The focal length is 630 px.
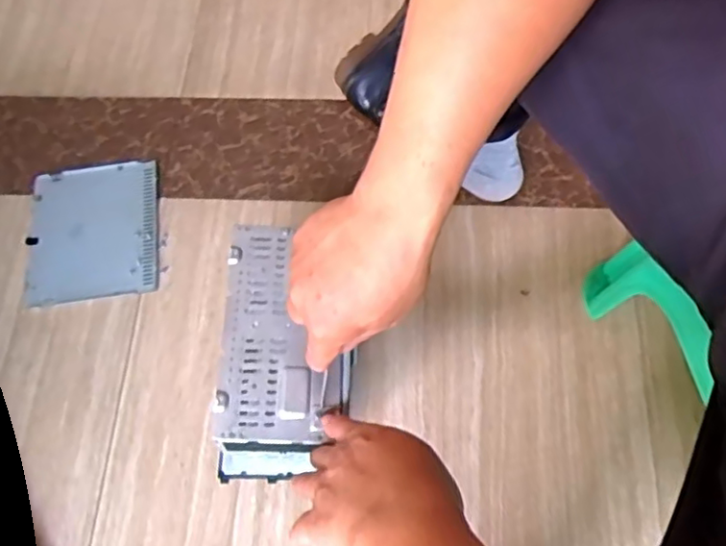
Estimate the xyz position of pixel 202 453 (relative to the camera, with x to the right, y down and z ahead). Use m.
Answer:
(-0.171, 0.191, 0.668)

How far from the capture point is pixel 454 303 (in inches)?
28.07

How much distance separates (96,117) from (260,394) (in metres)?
0.543

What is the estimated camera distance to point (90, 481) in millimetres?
659

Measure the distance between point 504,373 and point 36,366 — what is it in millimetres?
525

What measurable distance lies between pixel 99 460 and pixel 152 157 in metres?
0.377

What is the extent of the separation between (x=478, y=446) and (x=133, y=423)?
36.8cm

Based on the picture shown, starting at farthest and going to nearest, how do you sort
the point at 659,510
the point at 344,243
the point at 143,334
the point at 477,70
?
the point at 143,334 > the point at 659,510 > the point at 344,243 > the point at 477,70

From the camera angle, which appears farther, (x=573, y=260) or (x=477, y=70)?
(x=573, y=260)

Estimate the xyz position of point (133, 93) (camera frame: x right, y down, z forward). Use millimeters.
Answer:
(-312, -243, 853)

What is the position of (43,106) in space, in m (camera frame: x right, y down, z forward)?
(-0.432, -0.226, 0.852)

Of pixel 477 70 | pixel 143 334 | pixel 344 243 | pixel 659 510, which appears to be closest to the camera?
pixel 477 70

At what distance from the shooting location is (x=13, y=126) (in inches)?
32.99

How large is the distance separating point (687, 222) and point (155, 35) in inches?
29.82

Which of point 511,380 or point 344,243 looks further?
point 511,380

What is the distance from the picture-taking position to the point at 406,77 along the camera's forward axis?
13.25 inches

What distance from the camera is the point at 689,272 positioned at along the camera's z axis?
41.9cm

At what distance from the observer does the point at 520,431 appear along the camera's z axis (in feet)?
2.163

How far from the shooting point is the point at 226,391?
48.5 cm

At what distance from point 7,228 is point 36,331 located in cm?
15.3

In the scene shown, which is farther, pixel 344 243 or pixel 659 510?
pixel 659 510

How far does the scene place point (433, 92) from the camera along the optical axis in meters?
0.325

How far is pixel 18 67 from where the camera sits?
34.70 inches
